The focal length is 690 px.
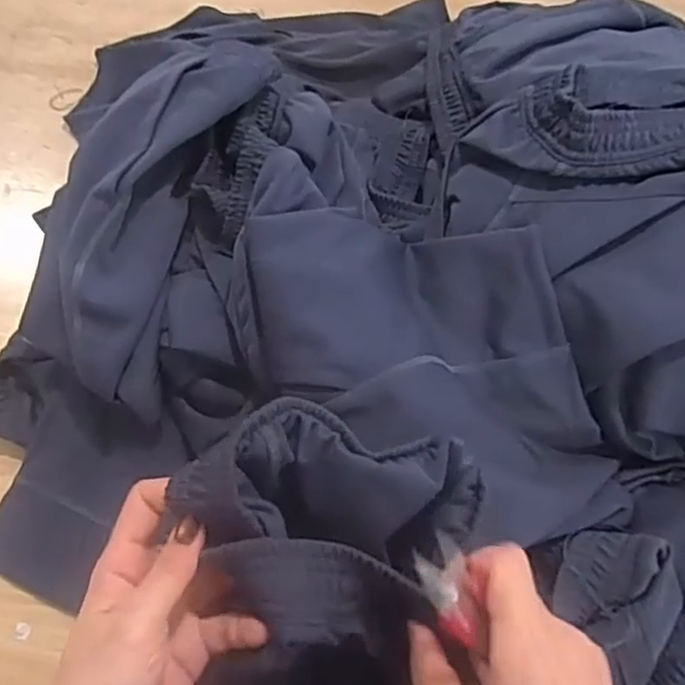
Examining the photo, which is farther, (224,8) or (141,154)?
(224,8)

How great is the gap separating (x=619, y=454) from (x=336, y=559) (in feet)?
0.787

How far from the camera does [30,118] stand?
0.716 m

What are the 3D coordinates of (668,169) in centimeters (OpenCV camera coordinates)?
(20.8, -11.0, 43.7)

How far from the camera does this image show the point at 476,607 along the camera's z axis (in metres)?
0.297

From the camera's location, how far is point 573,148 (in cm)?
45.1

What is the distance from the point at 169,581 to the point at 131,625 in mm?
25

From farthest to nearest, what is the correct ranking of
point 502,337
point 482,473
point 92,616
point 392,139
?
point 392,139 → point 502,337 → point 482,473 → point 92,616

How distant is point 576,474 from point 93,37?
729 millimetres

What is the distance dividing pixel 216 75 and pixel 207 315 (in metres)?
0.181

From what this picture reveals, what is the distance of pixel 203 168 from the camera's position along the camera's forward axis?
510mm

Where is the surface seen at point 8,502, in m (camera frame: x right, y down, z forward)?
(-0.243, 0.116, 0.499)

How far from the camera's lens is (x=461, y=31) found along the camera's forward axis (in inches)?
23.26

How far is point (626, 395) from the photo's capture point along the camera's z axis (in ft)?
1.484

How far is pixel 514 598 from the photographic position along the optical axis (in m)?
0.290

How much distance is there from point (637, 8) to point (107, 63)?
0.545 m

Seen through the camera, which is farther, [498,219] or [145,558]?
[498,219]

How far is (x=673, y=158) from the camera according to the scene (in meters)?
0.436

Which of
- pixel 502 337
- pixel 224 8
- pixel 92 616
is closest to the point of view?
pixel 92 616

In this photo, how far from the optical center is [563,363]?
0.466m

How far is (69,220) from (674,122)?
417mm

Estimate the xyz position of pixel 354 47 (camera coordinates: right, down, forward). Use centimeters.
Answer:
(1.3, -33.2, 74.9)

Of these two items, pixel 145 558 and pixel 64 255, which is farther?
pixel 64 255
